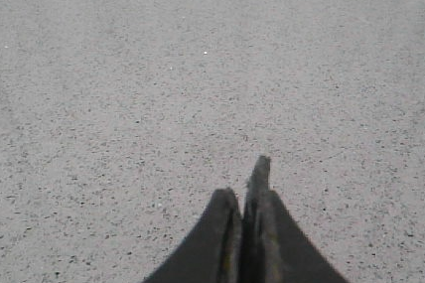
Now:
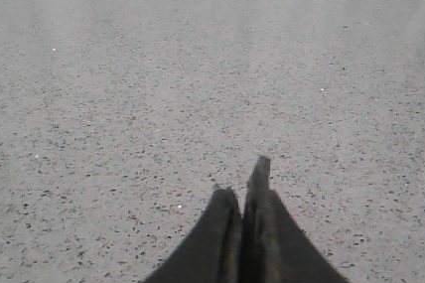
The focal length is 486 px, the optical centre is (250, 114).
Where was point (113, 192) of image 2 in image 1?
[129, 254]
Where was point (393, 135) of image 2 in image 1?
[377, 174]
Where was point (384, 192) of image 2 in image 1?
[364, 244]
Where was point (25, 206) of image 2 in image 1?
[55, 273]
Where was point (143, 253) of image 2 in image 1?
out of view
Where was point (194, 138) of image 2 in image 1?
[197, 185]
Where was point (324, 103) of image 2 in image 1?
[316, 134]
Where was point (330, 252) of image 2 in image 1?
out of view
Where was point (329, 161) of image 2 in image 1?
[317, 209]
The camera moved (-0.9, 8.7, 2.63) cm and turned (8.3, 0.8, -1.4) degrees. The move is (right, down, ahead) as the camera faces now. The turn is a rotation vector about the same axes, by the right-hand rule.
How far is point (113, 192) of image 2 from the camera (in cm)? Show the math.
In image 1: (129, 254)
Lens distortion: small
With the camera's turn undone = (129, 254) rotated by (-8.3, -0.8, 1.4) degrees = (110, 331)
Parallax in y = 331 - 192 = 139 px
Pixels from centre = 331 - 114 = 217 px
Depth = (focal length * move down - pixels from centre * move ahead) / parallax = (486 * 8.7 - 217 * 2.63) / 139 = (4228.2 - 570.71) / 139 = 3657.49 / 139 = 26.3 cm
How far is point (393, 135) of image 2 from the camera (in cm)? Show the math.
In image 1: (377, 174)
Lens distortion: small
With the camera's turn undone = (377, 174) rotated by (-8.3, -0.8, 1.4) degrees = (371, 250)
Parallax in y = 250 - 135 = 115 px
Pixels from centre = 250 - 114 = 136 px
Depth = (focal length * move down - pixels from centre * move ahead) / parallax = (486 * 8.7 - 136 * 2.63) / 115 = (4228.2 - 357.68) / 115 = 3870.52 / 115 = 33.7 cm
